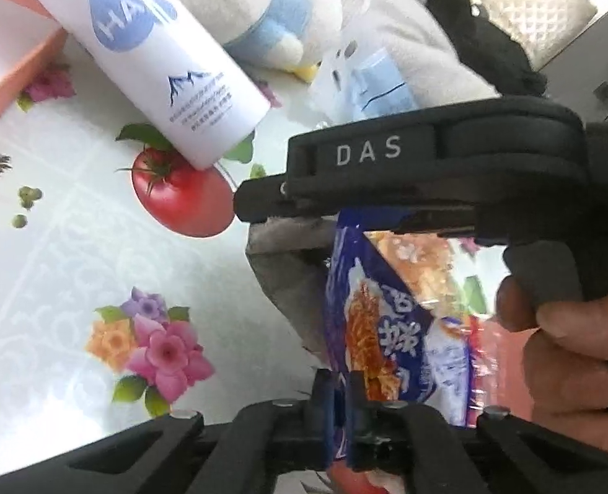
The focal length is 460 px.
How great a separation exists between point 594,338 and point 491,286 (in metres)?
0.351

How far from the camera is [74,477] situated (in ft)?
0.206

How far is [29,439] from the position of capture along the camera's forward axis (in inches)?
5.30

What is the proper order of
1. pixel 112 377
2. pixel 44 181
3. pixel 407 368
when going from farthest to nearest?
pixel 44 181, pixel 112 377, pixel 407 368

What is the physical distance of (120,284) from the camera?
198mm

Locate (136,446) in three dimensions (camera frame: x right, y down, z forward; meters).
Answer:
(-0.035, 0.039, 0.083)

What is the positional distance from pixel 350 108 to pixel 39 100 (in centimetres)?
26.1

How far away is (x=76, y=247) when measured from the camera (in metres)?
0.194

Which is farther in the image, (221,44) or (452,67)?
(452,67)

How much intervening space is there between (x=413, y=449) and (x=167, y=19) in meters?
0.227

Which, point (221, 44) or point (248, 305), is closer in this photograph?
point (248, 305)

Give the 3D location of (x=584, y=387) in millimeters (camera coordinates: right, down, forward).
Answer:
(79, 39, 110)

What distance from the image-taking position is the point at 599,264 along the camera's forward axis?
111 millimetres

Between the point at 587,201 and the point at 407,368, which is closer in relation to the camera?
the point at 587,201

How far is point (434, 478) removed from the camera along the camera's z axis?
0.219 ft

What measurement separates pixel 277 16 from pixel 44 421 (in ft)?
1.010

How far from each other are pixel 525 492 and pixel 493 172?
66 millimetres

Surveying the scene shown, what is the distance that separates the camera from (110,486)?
6.2 cm

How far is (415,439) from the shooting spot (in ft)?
0.283

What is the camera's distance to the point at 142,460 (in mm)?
74

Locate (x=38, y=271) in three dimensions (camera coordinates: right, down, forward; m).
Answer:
(-0.114, 0.009, 0.176)

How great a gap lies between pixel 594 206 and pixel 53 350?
189 millimetres

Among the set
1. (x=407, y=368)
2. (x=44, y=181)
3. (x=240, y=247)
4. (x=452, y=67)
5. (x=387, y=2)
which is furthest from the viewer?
(x=452, y=67)
